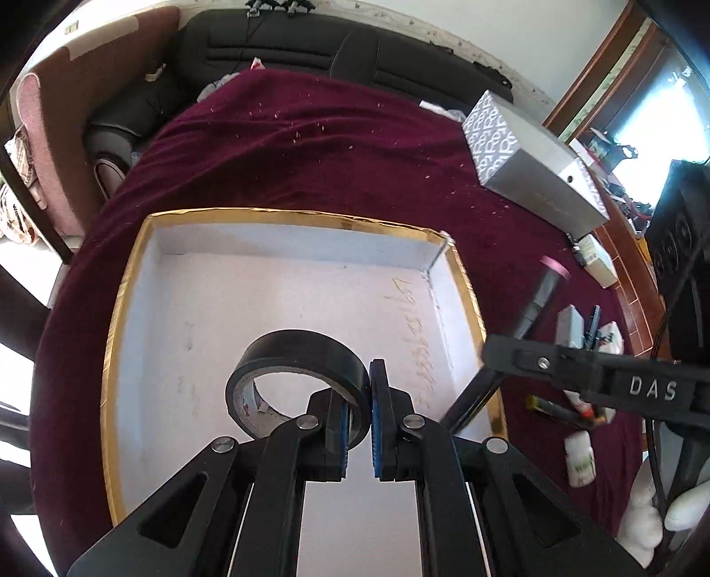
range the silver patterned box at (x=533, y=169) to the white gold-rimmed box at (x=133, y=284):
46 centimetres
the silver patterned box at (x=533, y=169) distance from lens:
30 centimetres
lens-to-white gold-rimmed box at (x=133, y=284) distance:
12 centimetres
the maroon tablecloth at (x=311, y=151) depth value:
26 centimetres
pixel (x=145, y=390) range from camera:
12 centimetres
